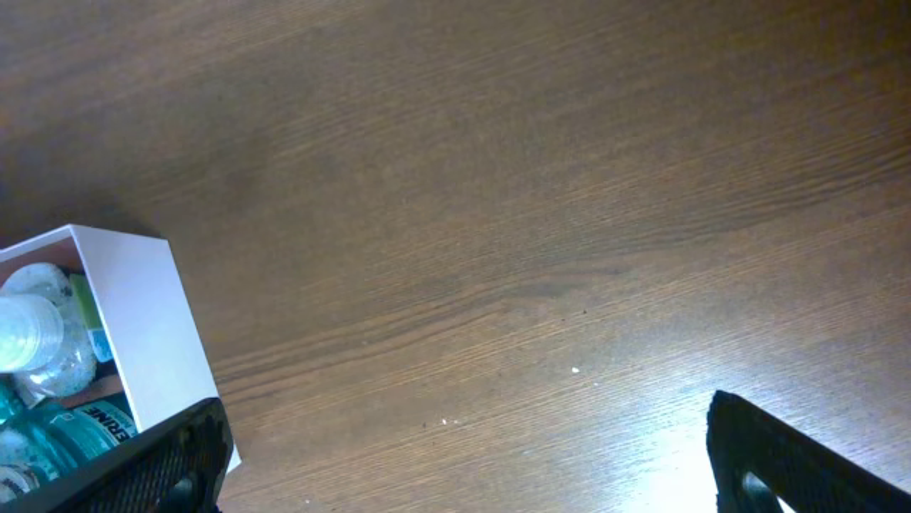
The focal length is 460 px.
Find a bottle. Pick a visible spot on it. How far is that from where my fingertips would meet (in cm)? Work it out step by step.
Where the fingertips would meet: at (450, 424), depth ≈ 9.5 cm
Bottle: at (49, 358), depth ≈ 25.8 cm
Forward = object depth - fingertip depth = 25.8 - 9.5 = 16.3 cm
Right of the fingertips ≈ -22.6 cm
Down from the fingertips ≈ 2.3 cm
Straight-line distance = √(forward² + right² + down²) = √(16.3² + (-22.6)² + 2.3²) = 28.0 cm
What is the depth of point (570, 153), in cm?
36.9
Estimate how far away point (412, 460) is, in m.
0.354
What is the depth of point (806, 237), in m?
0.355
